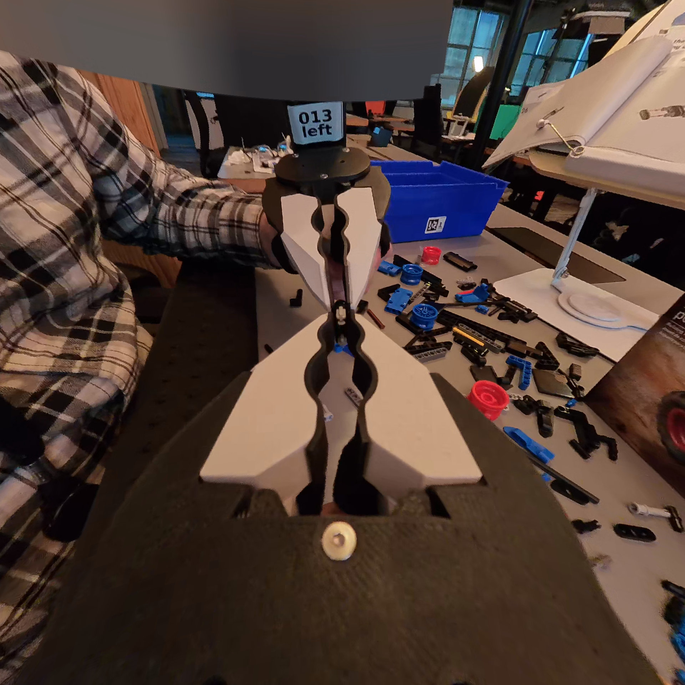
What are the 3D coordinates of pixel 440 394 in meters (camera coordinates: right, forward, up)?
(0.029, 0.086, -0.016)

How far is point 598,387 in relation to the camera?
265 mm

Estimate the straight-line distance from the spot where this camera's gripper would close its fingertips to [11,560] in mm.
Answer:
220

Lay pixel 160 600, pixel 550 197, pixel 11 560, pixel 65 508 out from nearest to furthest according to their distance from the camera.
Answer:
pixel 160 600 → pixel 11 560 → pixel 65 508 → pixel 550 197

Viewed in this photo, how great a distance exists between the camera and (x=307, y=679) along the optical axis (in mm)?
36

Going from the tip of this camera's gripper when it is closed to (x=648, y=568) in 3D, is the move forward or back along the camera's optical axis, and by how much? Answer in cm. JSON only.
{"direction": "forward", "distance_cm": 2.7}

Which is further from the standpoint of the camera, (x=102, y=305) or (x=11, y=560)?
(x=102, y=305)

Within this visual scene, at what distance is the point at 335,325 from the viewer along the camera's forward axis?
0.139 meters

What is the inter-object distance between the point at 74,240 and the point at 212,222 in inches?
6.34

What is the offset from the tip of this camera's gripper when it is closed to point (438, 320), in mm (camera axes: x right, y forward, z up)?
(121, 210, 13)

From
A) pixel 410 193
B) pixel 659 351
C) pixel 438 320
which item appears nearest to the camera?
pixel 659 351

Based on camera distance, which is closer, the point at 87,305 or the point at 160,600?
the point at 160,600

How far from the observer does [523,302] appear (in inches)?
16.09

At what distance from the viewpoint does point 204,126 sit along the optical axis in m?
1.927

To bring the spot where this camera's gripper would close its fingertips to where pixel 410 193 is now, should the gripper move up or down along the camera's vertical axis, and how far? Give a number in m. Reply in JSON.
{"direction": "up", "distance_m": 0.236}

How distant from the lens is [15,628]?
0.519ft

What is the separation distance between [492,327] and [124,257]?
2.445 feet

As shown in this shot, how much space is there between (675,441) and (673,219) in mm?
1996

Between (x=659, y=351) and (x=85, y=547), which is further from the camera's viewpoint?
(x=659, y=351)

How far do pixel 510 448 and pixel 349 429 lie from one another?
18.2 centimetres

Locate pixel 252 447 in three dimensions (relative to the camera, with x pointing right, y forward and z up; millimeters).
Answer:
(-22, 69, -25)

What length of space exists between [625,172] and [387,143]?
1.342 metres

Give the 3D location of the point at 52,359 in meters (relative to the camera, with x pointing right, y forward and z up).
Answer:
(-0.182, 0.180, -0.011)

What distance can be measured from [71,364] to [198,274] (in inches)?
8.75

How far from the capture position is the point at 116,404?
20.7 centimetres

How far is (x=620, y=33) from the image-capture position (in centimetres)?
159.8

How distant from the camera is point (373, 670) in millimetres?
37
